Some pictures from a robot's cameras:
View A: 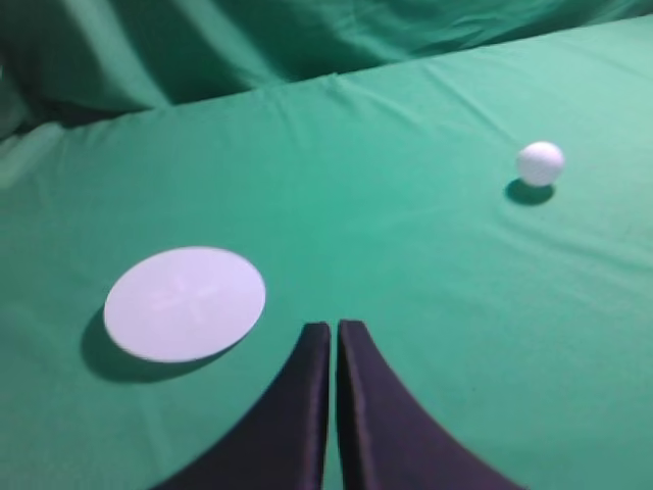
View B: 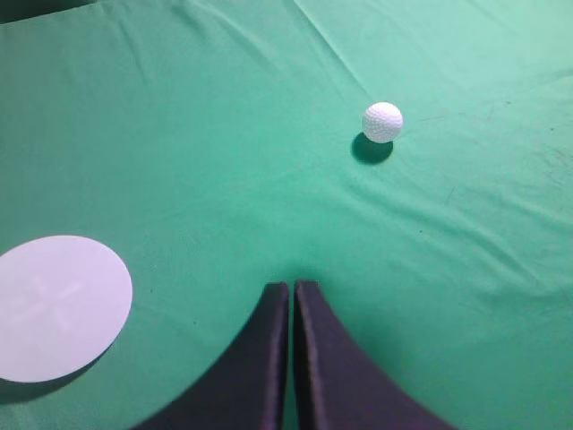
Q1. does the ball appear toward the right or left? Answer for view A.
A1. right

